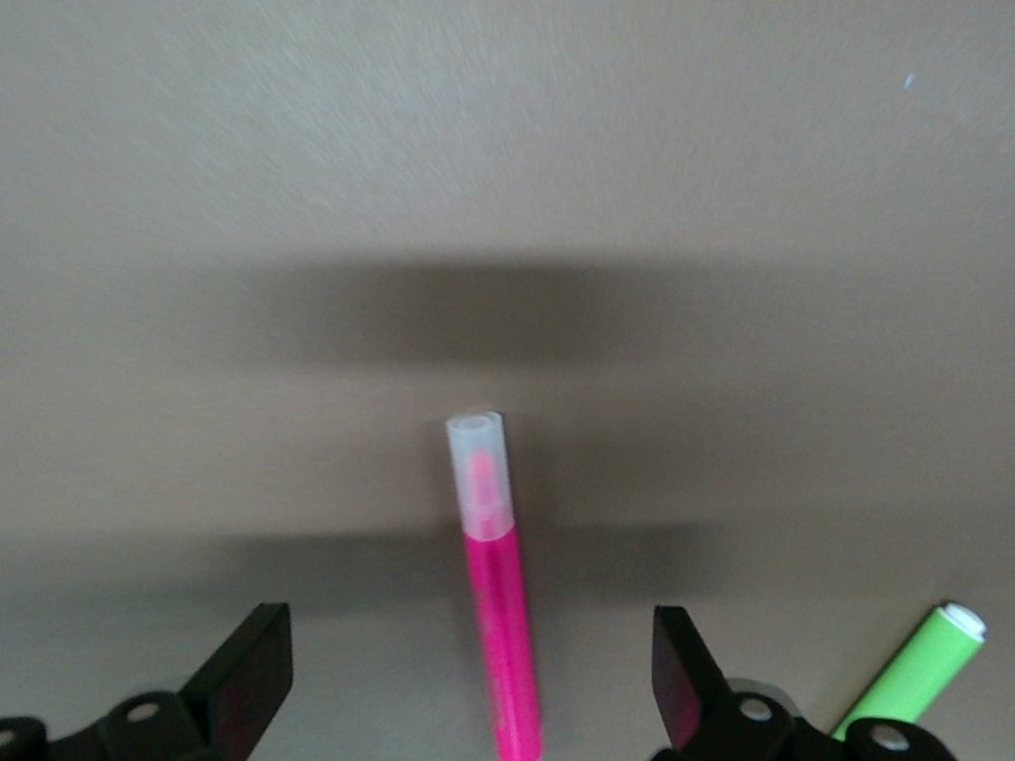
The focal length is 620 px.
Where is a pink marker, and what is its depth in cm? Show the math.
Position in the image: (473, 435)
Endpoints: (475, 591), (522, 585)
Apparent size = √((522 − 475)² + (591 − 585)²) = 47 px
Real size ≈ 1.5 cm
Distance = focal length × real size / apparent size = 620 × 1.5 / 47 = 19.8 cm
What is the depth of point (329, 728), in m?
0.215
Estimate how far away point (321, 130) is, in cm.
15.7
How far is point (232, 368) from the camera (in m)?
0.173
